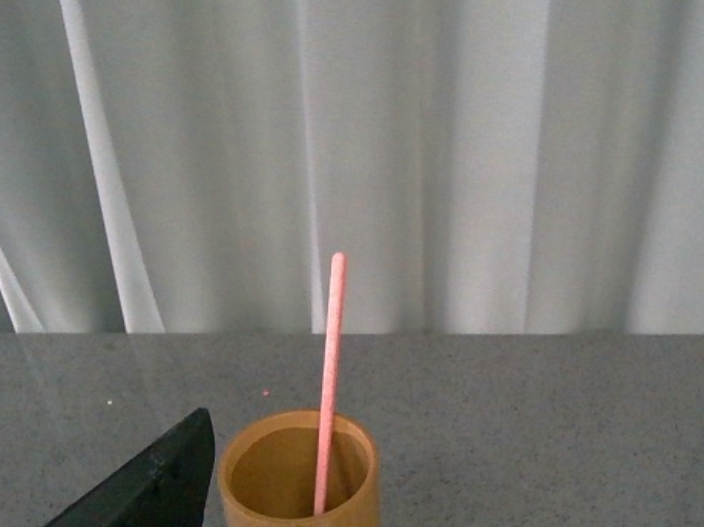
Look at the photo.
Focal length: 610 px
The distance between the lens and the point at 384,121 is 53.5 centimeters.
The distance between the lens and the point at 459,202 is 57.3 centimeters.
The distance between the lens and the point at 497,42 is 49.4 centimeters.
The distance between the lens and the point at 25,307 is 65.9 centimeters.
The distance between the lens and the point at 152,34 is 51.7 centimeters.
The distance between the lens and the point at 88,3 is 49.1 centimeters.
